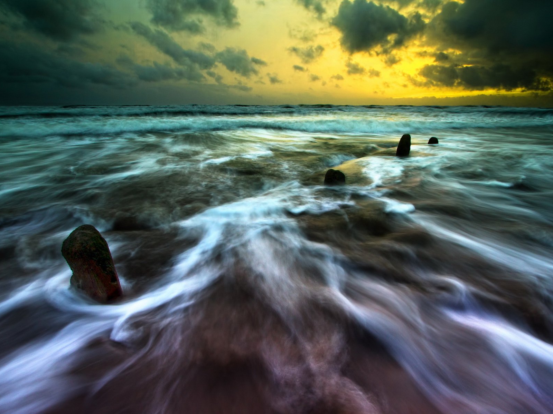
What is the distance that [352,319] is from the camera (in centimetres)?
187

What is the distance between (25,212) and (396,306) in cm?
502

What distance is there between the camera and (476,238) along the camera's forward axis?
3.02 metres

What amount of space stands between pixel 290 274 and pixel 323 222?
1150mm

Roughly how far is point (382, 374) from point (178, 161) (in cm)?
658

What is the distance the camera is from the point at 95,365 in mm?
1638

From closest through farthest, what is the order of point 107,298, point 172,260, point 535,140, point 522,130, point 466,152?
point 107,298 < point 172,260 < point 466,152 < point 535,140 < point 522,130

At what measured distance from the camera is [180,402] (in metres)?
1.39

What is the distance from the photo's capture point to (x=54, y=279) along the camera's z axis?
2529 millimetres

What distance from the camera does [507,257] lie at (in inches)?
100

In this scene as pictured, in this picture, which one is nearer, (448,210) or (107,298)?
(107,298)

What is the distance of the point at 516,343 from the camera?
161 centimetres

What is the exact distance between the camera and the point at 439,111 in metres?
30.4

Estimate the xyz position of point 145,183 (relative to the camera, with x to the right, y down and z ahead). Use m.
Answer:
(-2.41, -0.43, 5.21)

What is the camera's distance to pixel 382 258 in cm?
261

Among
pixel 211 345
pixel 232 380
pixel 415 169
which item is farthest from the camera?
pixel 415 169

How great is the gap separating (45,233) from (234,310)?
9.61 ft

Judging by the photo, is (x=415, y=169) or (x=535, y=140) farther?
(x=535, y=140)

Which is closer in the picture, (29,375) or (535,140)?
(29,375)

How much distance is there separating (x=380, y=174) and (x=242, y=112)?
2426cm

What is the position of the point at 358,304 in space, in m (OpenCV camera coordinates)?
(0.64, 0.76, 2.05)

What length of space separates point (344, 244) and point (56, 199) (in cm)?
466

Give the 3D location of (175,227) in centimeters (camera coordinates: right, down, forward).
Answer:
(-125, 26, 347)
